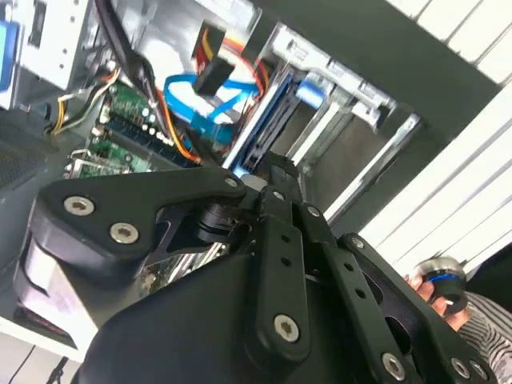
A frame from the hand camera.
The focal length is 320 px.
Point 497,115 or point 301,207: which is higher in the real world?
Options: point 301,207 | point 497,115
point 301,207
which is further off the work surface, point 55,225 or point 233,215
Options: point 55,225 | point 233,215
point 55,225
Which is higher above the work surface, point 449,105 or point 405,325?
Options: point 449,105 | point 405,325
point 405,325
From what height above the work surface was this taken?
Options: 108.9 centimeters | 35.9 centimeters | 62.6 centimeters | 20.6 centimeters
35.9 centimeters
